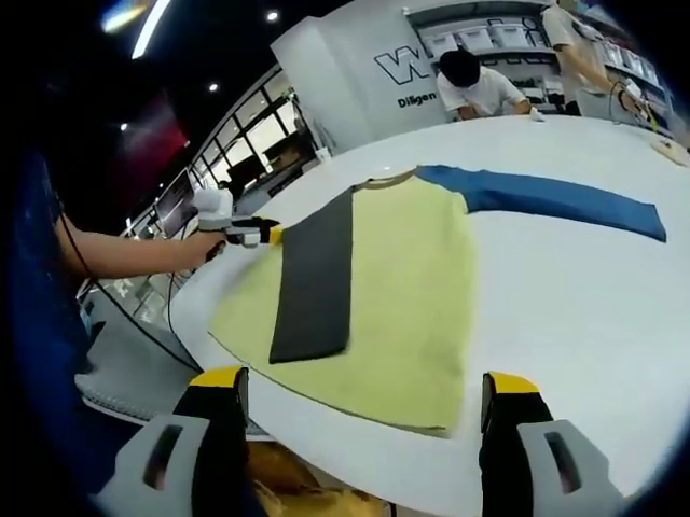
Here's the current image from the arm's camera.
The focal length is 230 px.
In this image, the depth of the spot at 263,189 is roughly 224.6 centimetres.
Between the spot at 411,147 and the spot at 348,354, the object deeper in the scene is the spot at 411,147.
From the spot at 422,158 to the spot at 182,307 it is 72.7 centimetres.
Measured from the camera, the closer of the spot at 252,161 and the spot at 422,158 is the spot at 422,158.
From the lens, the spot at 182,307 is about 46.0 centimetres away.
